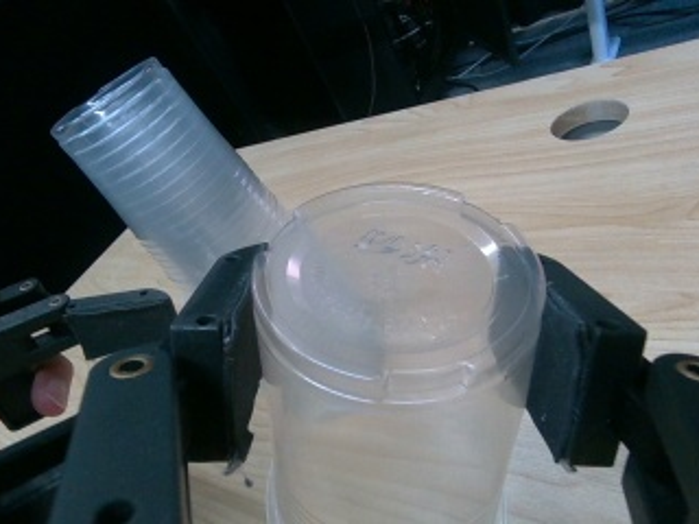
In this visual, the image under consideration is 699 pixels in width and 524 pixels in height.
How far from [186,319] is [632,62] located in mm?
417

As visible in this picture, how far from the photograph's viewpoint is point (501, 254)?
0.088m

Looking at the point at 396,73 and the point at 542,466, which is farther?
the point at 396,73

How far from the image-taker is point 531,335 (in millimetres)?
79

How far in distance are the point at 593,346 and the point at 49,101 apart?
1.338m

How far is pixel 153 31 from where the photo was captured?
4.359 feet

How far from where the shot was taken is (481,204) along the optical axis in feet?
1.083

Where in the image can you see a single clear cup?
[398, 361]

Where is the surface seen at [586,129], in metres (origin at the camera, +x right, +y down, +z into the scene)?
(0.180, -0.100, 0.364)

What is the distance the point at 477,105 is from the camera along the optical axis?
1.421 ft

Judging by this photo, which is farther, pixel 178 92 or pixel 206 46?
pixel 206 46

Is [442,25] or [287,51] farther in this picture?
[442,25]

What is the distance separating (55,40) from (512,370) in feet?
4.459

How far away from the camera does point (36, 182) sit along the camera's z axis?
1101 millimetres

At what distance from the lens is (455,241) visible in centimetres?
9.1

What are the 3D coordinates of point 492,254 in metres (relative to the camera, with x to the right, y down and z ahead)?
(0.026, -0.001, 0.089)

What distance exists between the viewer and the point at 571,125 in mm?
368

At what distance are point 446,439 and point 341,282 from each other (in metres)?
0.032
